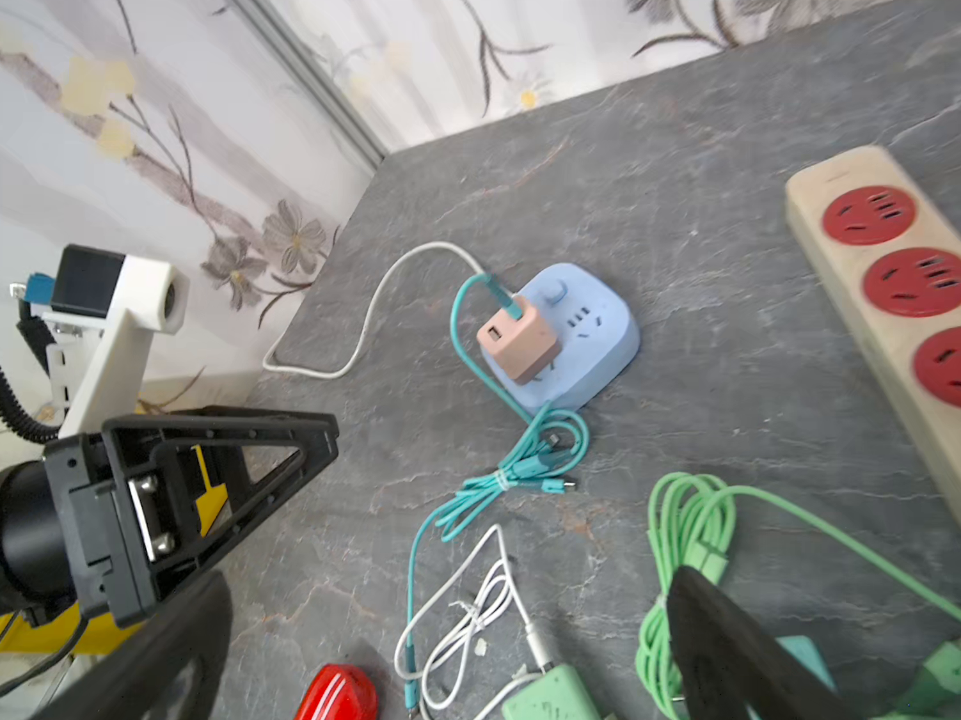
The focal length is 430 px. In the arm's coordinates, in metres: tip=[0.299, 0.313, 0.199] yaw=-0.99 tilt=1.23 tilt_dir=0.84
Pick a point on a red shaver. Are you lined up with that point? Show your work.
Red shaver: pixel (334, 711)
Going straight down, the gripper lands at: (659, 671)
Error right in the picture ≈ -0.195 m
Error up in the picture ≈ -0.012 m
Picture right, in the arm's axes = (cos(yaw), sin(yaw)) = (cos(-0.99), sin(-0.99)) = (0.549, -0.836)
Picture up, in the arm's axes = (-sin(yaw), cos(yaw)) = (0.836, 0.549)
Move = error right * picture right + error up * picture up = -0.195 * (0.549, -0.836) + (-0.012) * (0.836, 0.549) = (-0.117, 0.156) m
Target = tip + move = (0.299, 0.313) + (-0.117, 0.156) = (0.182, 0.469) m
Length of the move = sqrt((-0.117)^2 + 0.156^2) = 0.195 m
Lined up (within 0.02 m)? 0.195 >= 0.02, so no
